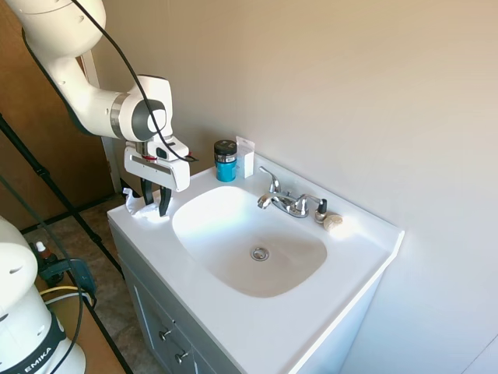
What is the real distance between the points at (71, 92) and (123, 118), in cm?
9.9
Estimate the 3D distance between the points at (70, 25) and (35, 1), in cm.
4.2
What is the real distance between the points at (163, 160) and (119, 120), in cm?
14.6
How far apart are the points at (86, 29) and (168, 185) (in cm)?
38.7
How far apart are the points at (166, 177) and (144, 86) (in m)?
0.210
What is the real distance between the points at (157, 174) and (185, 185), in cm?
7.6
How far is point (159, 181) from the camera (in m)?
0.758
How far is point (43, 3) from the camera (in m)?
0.376
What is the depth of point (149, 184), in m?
0.810
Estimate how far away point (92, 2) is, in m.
0.416
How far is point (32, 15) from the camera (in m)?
0.388
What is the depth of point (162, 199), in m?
0.785
